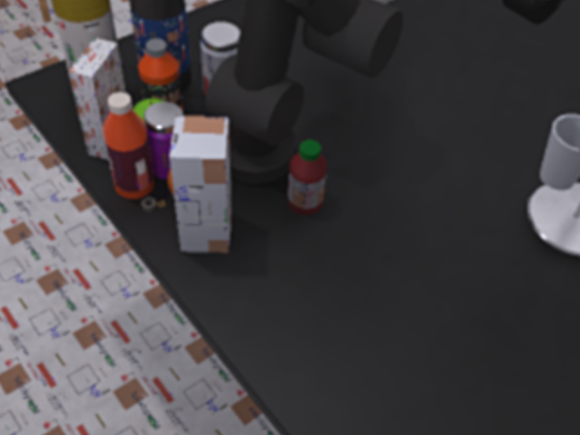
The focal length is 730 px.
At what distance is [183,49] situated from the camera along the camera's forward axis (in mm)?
1225

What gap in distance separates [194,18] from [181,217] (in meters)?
0.561

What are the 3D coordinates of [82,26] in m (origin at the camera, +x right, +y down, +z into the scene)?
(-0.319, -0.296, 1.148)

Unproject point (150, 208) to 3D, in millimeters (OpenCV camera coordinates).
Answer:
(-207, -14, 1105)

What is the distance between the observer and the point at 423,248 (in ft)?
3.580

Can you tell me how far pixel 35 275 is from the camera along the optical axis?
198.3 centimetres

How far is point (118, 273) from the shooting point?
1.998 m

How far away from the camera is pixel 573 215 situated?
1125 millimetres

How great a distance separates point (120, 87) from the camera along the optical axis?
1.144 m

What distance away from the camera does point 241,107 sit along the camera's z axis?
1061 millimetres

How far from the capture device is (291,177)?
107.9 centimetres

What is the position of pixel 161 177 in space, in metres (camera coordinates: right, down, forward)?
(-0.198, -0.062, 1.147)

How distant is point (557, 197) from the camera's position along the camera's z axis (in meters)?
1.150
